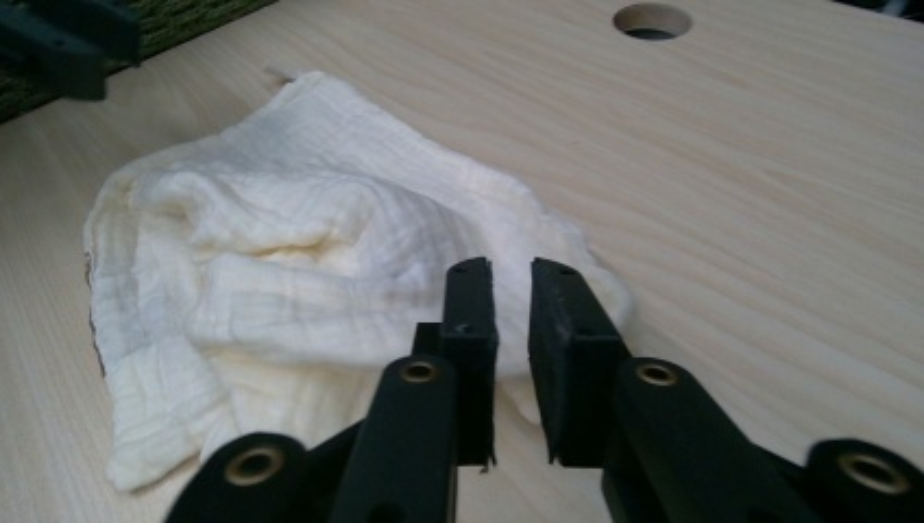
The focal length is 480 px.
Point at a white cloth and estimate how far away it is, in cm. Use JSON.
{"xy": [277, 236], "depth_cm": 18.1}
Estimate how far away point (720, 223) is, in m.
0.204
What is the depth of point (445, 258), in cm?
18.0
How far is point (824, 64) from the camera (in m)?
0.263
